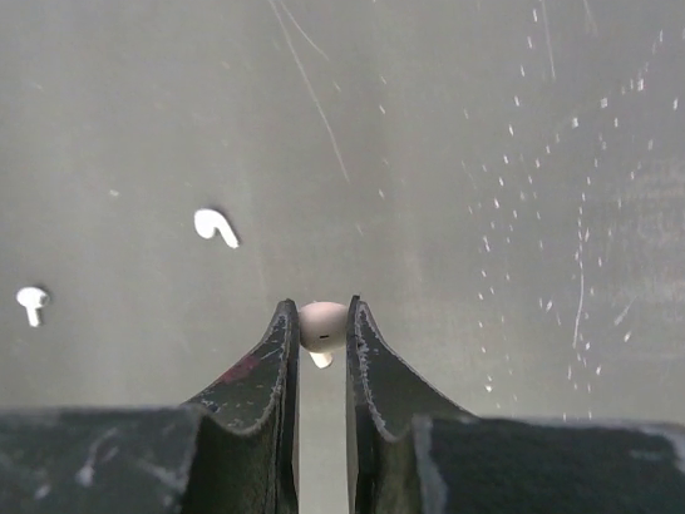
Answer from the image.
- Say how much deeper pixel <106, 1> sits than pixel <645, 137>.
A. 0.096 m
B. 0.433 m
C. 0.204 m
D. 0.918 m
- A.
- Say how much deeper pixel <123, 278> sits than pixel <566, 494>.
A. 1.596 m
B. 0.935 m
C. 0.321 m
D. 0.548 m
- C.
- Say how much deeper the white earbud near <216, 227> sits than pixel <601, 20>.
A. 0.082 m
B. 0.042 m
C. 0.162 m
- A.
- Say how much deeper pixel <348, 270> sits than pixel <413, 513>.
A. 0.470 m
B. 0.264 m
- B.
